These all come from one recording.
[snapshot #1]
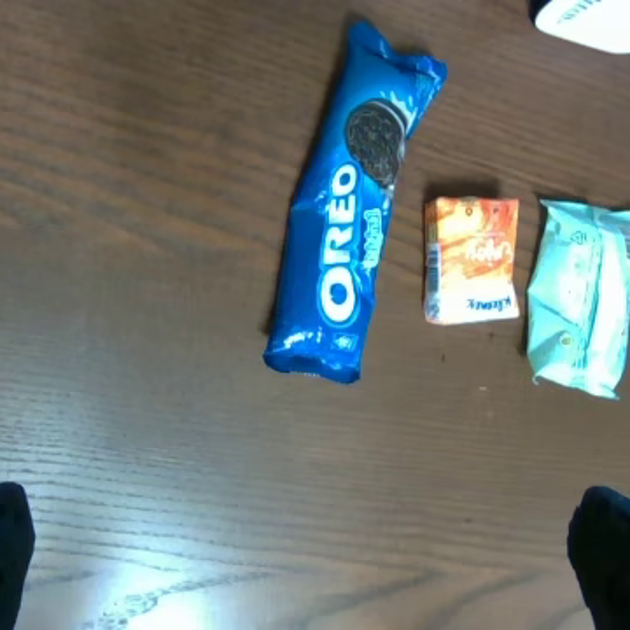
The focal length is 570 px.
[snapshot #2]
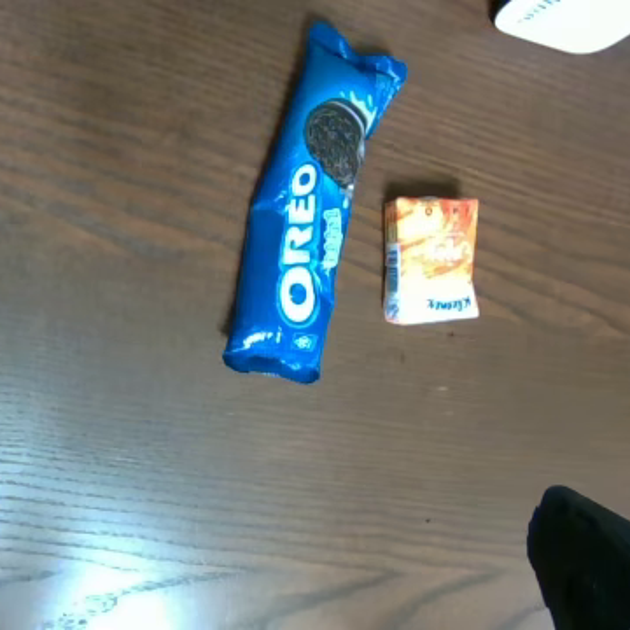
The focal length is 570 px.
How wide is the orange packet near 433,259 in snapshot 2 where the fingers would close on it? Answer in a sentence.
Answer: To grasp the orange packet near 433,259 in snapshot 2, the gripper must open about 2.1 inches.
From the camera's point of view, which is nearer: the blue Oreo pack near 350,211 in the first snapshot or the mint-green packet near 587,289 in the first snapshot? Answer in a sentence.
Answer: Of the two, the blue Oreo pack near 350,211 in the first snapshot and the mint-green packet near 587,289 in the first snapshot, the one nearest the camera is the blue Oreo pack.
